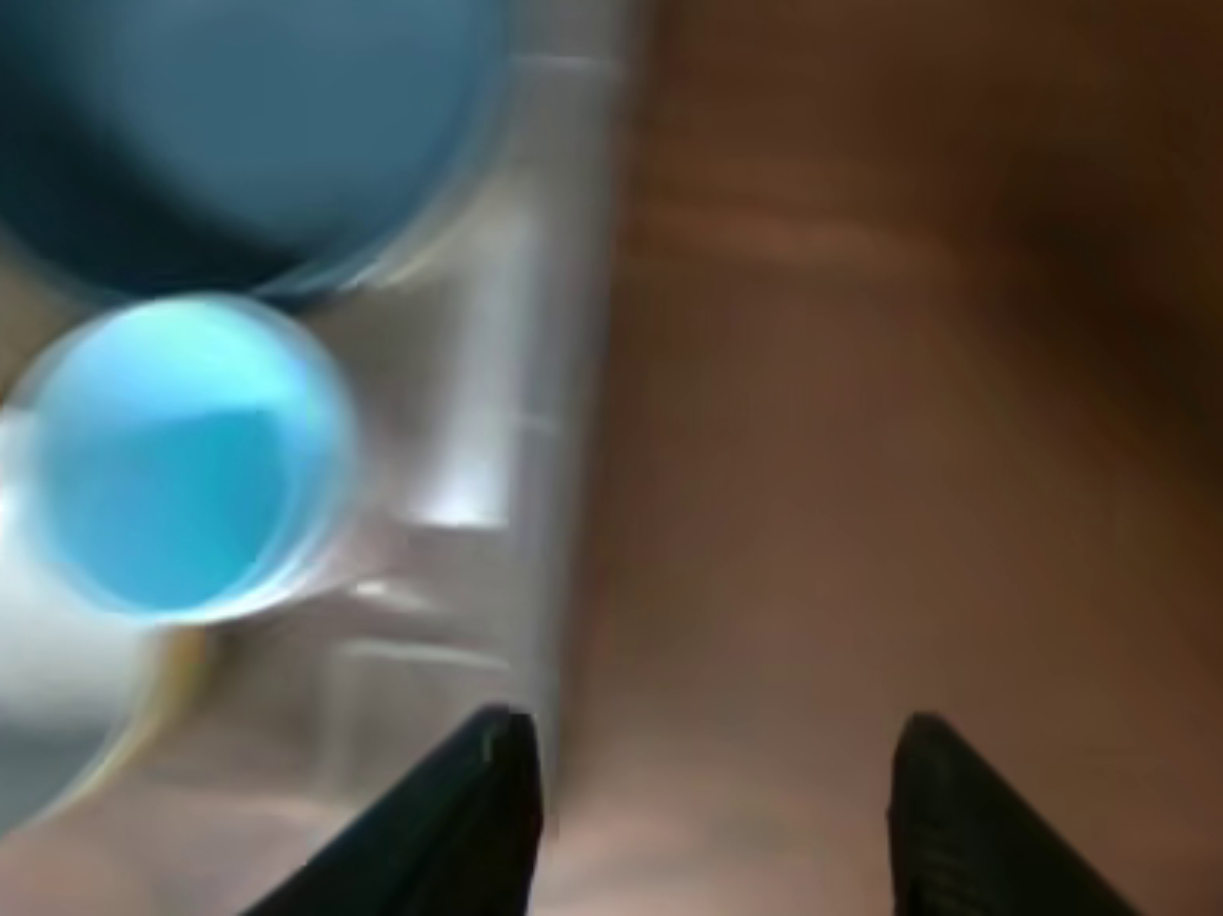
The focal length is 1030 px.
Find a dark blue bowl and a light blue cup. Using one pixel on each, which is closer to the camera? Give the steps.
Dark blue bowl: pixel (216, 42), depth ≈ 33.8 cm
Light blue cup: pixel (194, 472), depth ≈ 25.5 cm
Depths: 25.5 < 33.8
Closer to the camera: light blue cup
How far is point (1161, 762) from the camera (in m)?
0.322
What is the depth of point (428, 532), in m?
0.346
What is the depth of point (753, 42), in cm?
36.9
